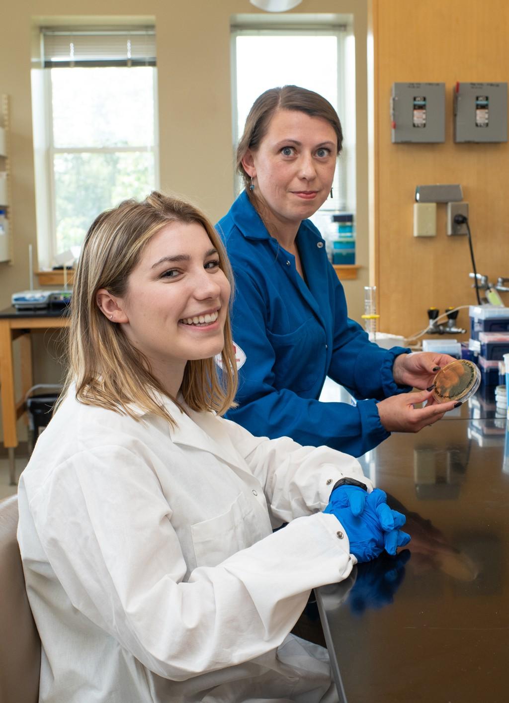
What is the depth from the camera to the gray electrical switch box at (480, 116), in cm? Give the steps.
Edges: (480, 82), (480, 143)
True size across the view ≈ 25.3 cm
Size in pixels = 143 − 82 = 61 px
Focal length ≈ 730 px
Depth = focal length × true size / size in pixels = 730 × 25.3 / 61 = 302.8 cm
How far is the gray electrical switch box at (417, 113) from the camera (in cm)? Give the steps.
Edges: (417, 82), (417, 144)
True size across the view ≈ 25.0 cm
Size in pixels = 144 − 82 = 62 px
Depth = focal length × true size / size in pixels = 730 × 25.0 / 62 = 294.4 cm
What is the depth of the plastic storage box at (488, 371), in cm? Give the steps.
Edges: (484, 357), (484, 386)
True size across the view ≈ 8.3 cm
Size in pixels = 386 − 357 = 29 px
Depth = focal length × true size / size in pixels = 730 × 8.3 / 29 = 208.9 cm
